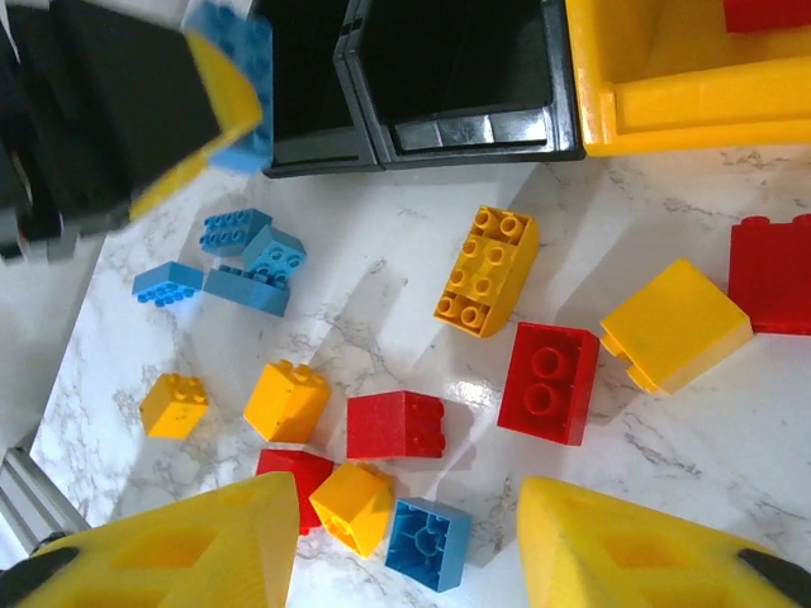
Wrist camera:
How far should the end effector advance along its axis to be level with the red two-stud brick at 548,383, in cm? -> 11.3 cm.
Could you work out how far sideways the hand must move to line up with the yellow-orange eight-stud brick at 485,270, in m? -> 0.038 m right.
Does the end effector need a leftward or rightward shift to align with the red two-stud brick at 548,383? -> Right.
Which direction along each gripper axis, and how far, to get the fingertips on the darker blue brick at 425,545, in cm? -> 0.8 cm right; 12.9 cm down; 9.8 cm forward.
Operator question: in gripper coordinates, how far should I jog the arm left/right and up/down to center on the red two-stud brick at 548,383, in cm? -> 6.0 cm right; 4.7 cm down.
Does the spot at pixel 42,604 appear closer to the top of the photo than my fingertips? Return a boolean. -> False.
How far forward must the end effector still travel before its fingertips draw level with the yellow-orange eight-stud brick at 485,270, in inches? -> 6.4 in.
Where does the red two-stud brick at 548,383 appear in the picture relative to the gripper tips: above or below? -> Above.
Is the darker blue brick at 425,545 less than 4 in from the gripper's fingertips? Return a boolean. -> False
